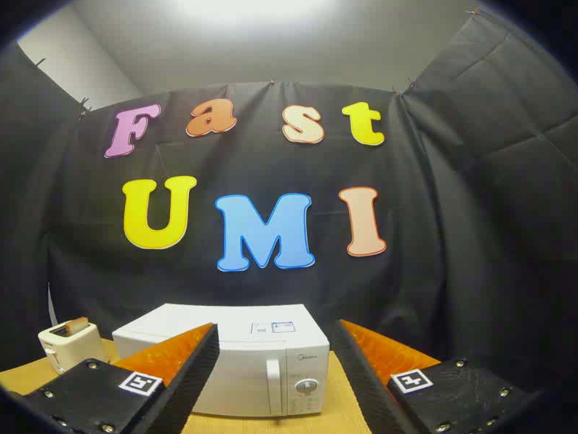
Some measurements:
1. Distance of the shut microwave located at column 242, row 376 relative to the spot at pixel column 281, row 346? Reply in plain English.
They're about 9.3 centimeters apart.
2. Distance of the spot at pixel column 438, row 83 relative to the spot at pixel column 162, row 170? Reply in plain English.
They're about 132.6 centimeters apart.
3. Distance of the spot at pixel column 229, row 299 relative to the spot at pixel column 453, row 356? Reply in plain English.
They're about 84.1 centimeters apart.
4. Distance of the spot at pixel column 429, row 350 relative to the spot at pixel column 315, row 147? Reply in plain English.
They're about 100.9 centimeters apart.
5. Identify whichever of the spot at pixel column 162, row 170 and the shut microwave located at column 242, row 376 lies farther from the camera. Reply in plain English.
The farther one is the spot at pixel column 162, row 170.
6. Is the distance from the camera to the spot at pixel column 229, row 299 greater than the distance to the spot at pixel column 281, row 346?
yes
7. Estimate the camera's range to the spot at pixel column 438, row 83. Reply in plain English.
The camera is 77.8 centimeters from the spot at pixel column 438, row 83.
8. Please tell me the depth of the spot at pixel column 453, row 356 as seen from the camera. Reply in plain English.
The spot at pixel column 453, row 356 sits about 52.3 centimeters away.
